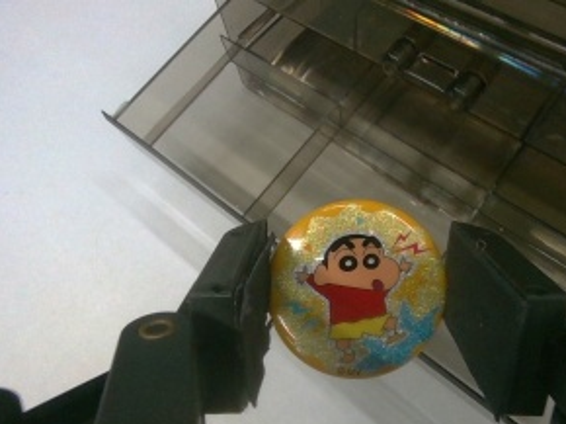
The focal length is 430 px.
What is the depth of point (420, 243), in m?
0.086
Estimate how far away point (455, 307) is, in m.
0.088
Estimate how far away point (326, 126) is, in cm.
22.8
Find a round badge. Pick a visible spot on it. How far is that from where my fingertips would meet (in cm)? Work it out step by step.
Where the fingertips would meet: at (348, 266), depth ~ 11.2 cm
Round badge: at (358, 290), depth ~ 8.5 cm
Forward = object depth - fingertip depth = 8.5 - 11.2 = -2.7 cm
Right of the fingertips ~ 0.0 cm
Down from the fingertips ~ 0.3 cm
Total distance = sqrt(forward**2 + right**2 + down**2) = sqrt((-2.7)**2 + 0.0**2 + 0.3**2) = 2.7 cm
